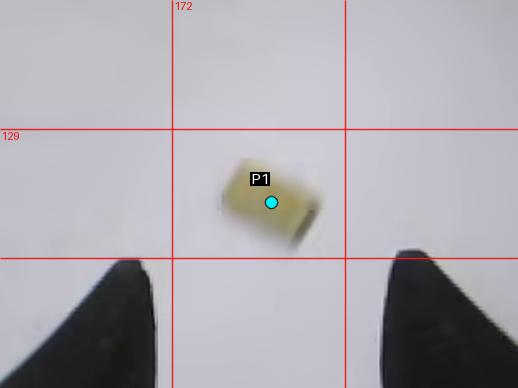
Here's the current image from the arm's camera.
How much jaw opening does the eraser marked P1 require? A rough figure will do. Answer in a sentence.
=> A grasp on the eraser marked P1 requires a jaw opening of about 2 centimetres.
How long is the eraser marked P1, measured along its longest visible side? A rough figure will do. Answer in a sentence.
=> Along its longest axis, the eraser marked P1 measures 4 centimetres.
